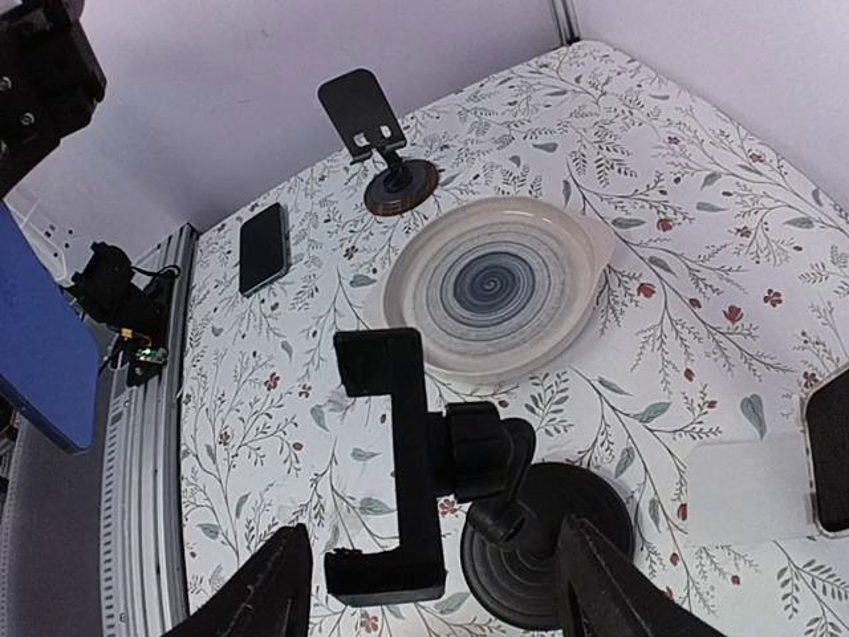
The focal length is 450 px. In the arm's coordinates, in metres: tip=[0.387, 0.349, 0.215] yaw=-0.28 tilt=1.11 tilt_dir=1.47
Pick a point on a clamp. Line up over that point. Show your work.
Clamp: pixel (405, 465)
Going straight down, the gripper lands at: (431, 547)
Gap right in the picture ≈ -0.003 m
Gap up in the picture ≈ 0.017 m
Picture right, in the arm's axes = (cos(yaw), sin(yaw)) = (cos(-0.28), sin(-0.28)) = (0.961, -0.276)
Picture up, in the arm's axes = (-sin(yaw), cos(yaw)) = (0.276, 0.961)
Move = gap right × picture right + gap up × picture up = -0.003 × (0.961, -0.276) + 0.017 × (0.276, 0.961) = (0.002, 0.017) m
Target = tip + move = (0.387, 0.349) + (0.002, 0.017) = (0.389, 0.366) m
Length of the move = √(0.002² + 0.017²) = 0.017 m
Lined up already (within 0.02 m)? 0.017 < 0.02, so yes
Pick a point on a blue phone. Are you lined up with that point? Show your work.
Blue phone: pixel (40, 345)
Going straight down, the gripper lands at: (431, 547)
Gap right in the picture ≈ -0.147 m
Gap up in the picture ≈ 0.059 m
Picture right, in the arm's axes = (cos(yaw), sin(yaw)) = (cos(-0.28), sin(-0.28)) = (0.961, -0.276)
Picture up, in the arm's axes = (-sin(yaw), cos(yaw)) = (0.276, 0.961)
Move = gap right × picture right + gap up × picture up = -0.147 × (0.961, -0.276) + 0.059 × (0.276, 0.961) = (-0.125, 0.097) m
Target = tip + move = (0.387, 0.349) + (-0.125, 0.097) = (0.262, 0.446) m
Length of the move = √((-0.125)² + 0.097²) = 0.158 m
Lined up (within 0.02 m)? 0.158 ≥ 0.02, so no
